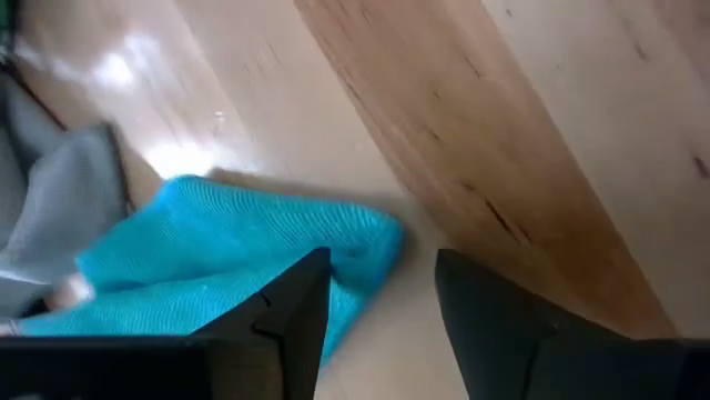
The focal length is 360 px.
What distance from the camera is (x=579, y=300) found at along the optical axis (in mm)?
92

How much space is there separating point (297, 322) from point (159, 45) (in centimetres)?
14.1

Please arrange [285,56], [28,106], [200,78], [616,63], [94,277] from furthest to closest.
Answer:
[28,106], [94,277], [200,78], [285,56], [616,63]

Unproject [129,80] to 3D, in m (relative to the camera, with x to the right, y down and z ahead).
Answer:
(-0.106, -0.057, 0.164)

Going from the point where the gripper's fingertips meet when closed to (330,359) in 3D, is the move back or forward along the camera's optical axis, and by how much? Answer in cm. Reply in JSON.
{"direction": "forward", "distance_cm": 3.1}

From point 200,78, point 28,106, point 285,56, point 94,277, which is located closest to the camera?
point 285,56

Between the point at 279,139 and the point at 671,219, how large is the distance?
0.113 meters

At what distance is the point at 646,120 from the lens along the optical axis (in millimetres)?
77

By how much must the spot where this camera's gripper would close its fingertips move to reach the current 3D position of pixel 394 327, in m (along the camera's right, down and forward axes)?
(0.002, 0.024, 0.014)

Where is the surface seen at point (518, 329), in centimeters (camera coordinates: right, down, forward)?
(2.9, 2.2, 6.3)

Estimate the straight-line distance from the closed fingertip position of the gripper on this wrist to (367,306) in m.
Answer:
0.025

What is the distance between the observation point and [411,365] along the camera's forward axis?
4.87 inches

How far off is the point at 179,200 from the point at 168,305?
0.043 m

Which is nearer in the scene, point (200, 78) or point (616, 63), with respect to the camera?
point (616, 63)

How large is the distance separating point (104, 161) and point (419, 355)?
6.76 inches

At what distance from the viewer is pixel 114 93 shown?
0.172m

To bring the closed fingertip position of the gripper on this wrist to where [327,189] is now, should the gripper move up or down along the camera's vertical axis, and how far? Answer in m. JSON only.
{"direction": "up", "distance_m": 0.024}

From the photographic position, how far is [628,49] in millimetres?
75

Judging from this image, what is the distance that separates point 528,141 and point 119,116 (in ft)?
0.601

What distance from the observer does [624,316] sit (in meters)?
0.088

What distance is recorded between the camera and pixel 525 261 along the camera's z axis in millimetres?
97

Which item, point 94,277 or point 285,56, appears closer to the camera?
point 285,56

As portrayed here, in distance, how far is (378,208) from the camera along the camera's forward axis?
0.115 metres

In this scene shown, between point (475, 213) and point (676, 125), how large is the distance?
0.154 feet

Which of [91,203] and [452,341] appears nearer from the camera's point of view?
[452,341]

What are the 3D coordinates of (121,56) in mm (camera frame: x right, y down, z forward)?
(-108, -67, 163)

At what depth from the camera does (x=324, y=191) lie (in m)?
0.124
